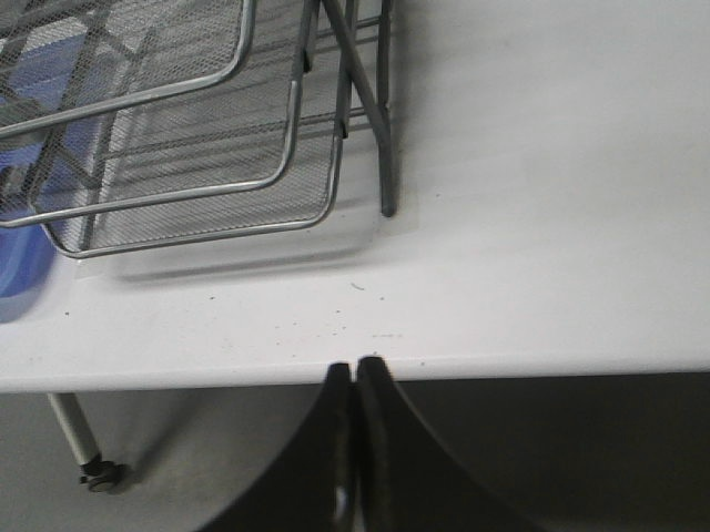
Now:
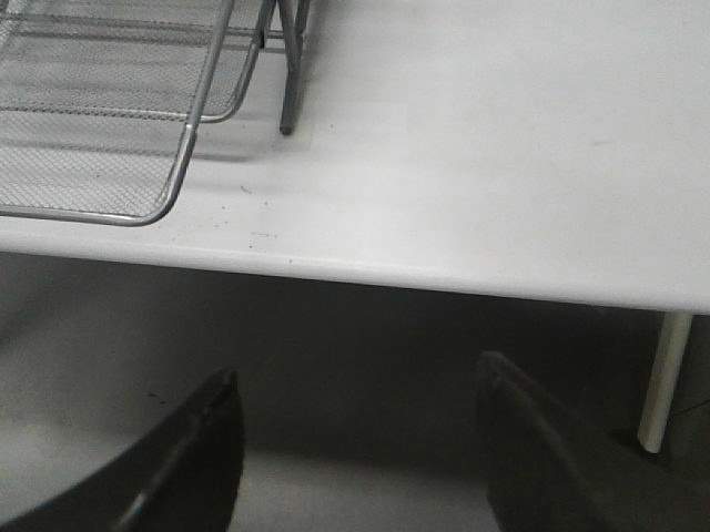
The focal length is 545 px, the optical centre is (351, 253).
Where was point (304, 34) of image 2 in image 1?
[388, 104]
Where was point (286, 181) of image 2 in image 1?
[399, 269]
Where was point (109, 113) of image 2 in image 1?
[210, 238]
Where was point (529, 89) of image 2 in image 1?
[669, 100]
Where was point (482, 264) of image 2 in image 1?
[660, 334]
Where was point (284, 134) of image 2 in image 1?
[387, 216]
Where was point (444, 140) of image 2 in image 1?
[574, 185]
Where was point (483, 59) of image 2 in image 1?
[600, 78]
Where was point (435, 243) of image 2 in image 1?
[591, 315]
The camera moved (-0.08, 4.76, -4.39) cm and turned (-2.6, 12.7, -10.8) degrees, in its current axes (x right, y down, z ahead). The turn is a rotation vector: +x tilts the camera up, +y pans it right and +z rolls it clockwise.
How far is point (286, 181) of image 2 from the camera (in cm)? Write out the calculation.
Match in image 1: (399, 269)
Lens distortion: small
With the camera's turn undone = (399, 269) rotated by (2.6, -12.7, 10.8) degrees = (277, 242)
Disparity in y = 242 - 181 = 61 px
Pixels from centre = 242 - 253 = -11 px
Depth = (focal length * move down - pixels from centre * move ahead) / disparity = (545 * 4.76 - (-11) * (-4.39)) / 61 = (2594.2 - 48.29) / 61 = 2545.91 / 61 = 41.7 cm
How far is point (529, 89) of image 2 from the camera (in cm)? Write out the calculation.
Match in image 1: (669, 100)
Lens distortion: small
With the camera's turn undone = (669, 100) rotated by (2.6, -12.7, 10.8) degrees = (549, 136)
Disparity in y = 136 - 89 = 47 px
Pixels from centre = 136 - 253 = -117 px
Depth = (focal length * move down - pixels from centre * move ahead) / disparity = (545 * 4.76 - (-117) * (-4.39)) / 47 = (2594.2 - 513.63) / 47 = 2080.57 / 47 = 44.3 cm
